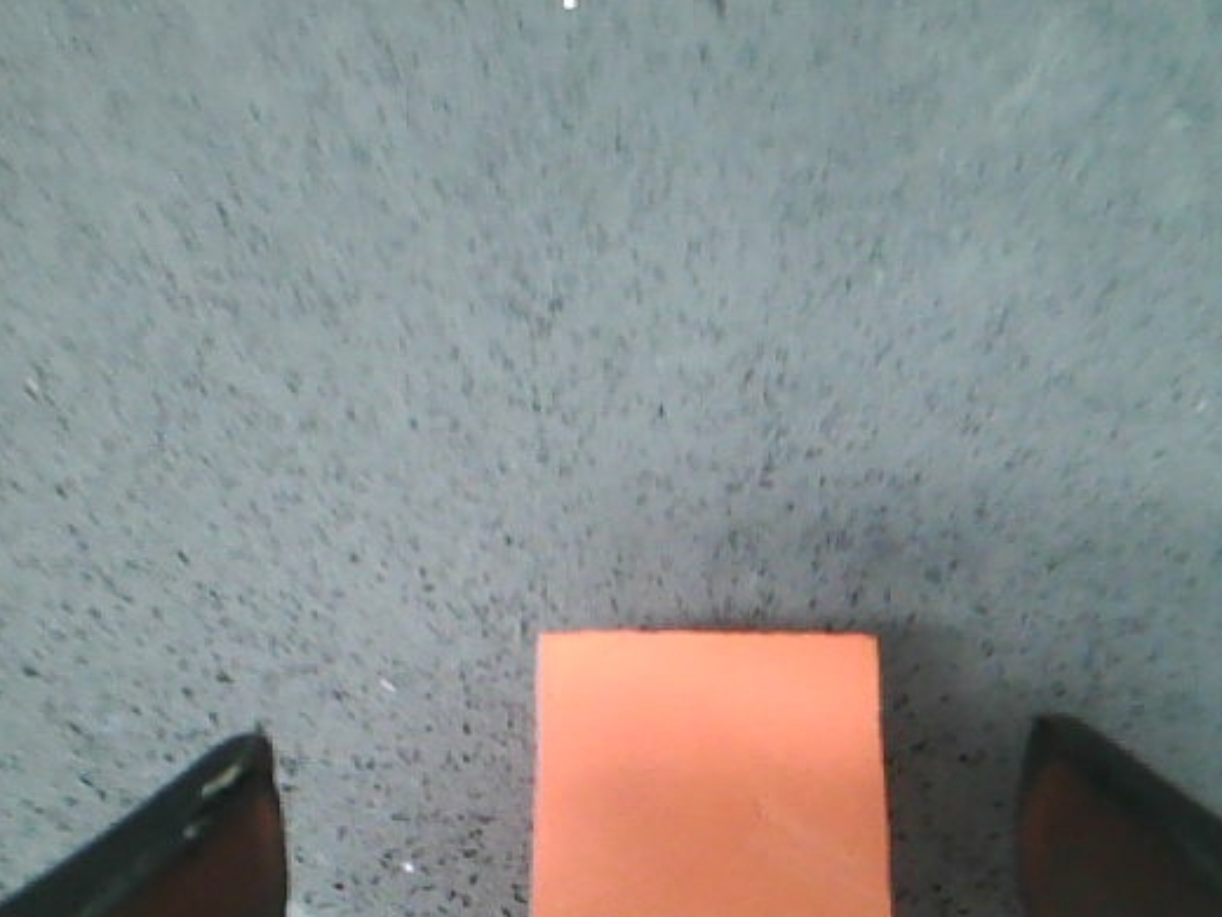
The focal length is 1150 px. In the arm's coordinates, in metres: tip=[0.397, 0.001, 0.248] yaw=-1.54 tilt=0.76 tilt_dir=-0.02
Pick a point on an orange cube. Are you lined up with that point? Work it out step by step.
Orange cube: pixel (710, 878)
Going straight down, the gripper lands at: (657, 881)
Error right in the image ≈ 0.008 m
Error up in the image ≈ 0.000 m
Image right, in the arm's axes = (cos(yaw), sin(yaw)) = (cos(-1.54), sin(-1.54)) = (0.031, -1.000)
Image up, in the arm's axes = (-sin(yaw), cos(yaw)) = (1.000, 0.031)
Move = error right · image right + error up · image up = 0.008 · (0.031, -1.000) + 0.000 · (1.000, 0.031) = (0.000, -0.008) m
Goal = tip + move = (0.397, 0.001) + (0.000, -0.008) = (0.397, -0.007) m
Distance to move = √(0.000² + (-0.008)²) = 0.008 m
Lined up (within 0.02 m)? 0.008 < 0.02, so yes
